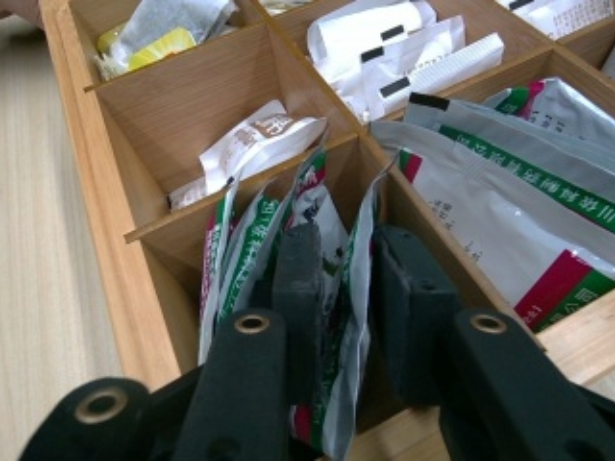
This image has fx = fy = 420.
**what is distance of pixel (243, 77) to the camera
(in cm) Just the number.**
16.9

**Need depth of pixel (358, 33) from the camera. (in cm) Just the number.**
16.3

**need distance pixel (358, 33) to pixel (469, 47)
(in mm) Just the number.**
48

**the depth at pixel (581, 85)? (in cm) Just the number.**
12.4

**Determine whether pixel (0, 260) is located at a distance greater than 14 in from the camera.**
no

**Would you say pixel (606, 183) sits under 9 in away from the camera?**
yes

